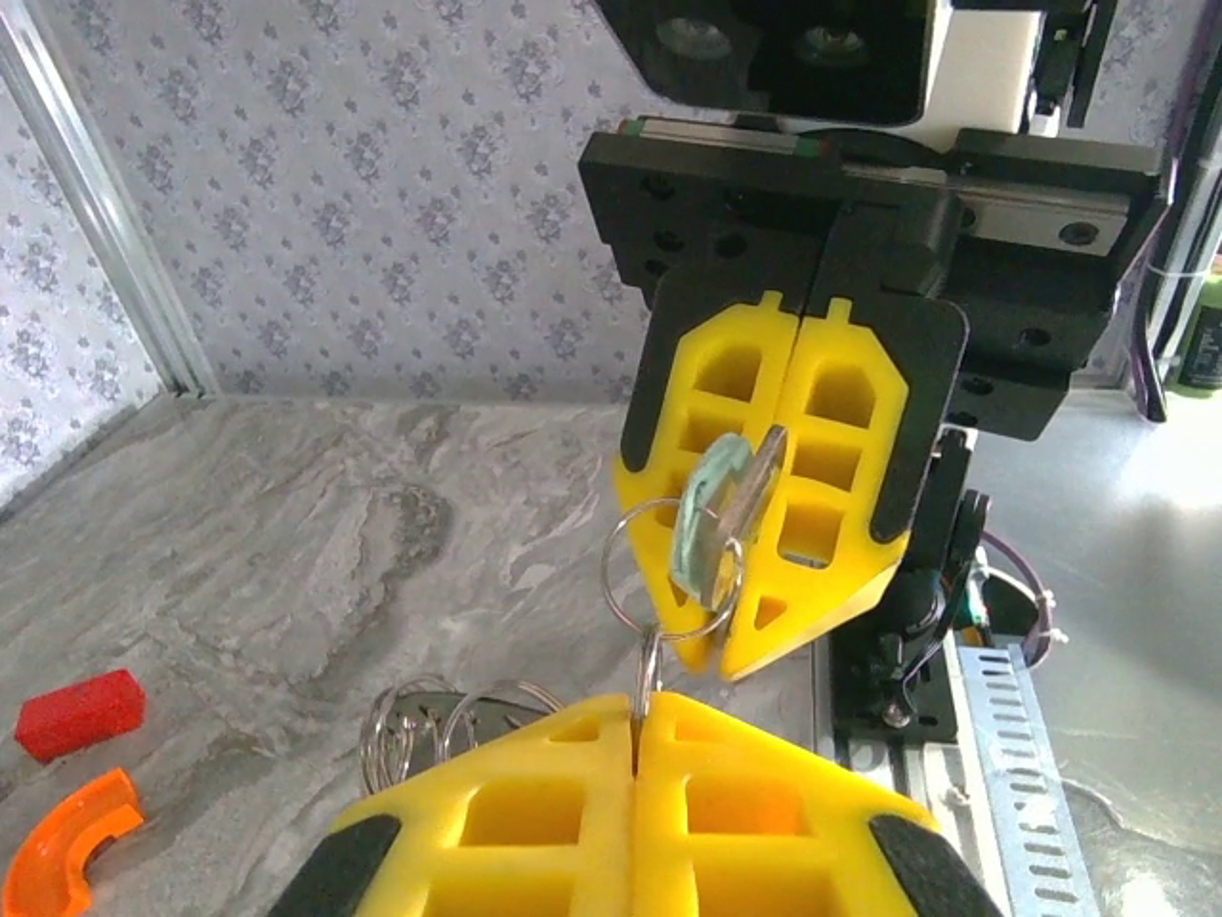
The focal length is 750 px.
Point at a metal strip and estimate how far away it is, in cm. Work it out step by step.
Location: (79, 161)
Edges: (76, 213), (125, 188)
Apparent size = √((125 - 76)² + (213 - 188)²) = 55 px
Real size ≈ 5.5 cm
Depth = focal length · real size / apparent size = 750 · 5.5 / 55 = 75.0 cm
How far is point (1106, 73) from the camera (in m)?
0.57
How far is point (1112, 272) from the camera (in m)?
0.14
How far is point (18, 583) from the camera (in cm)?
60.5
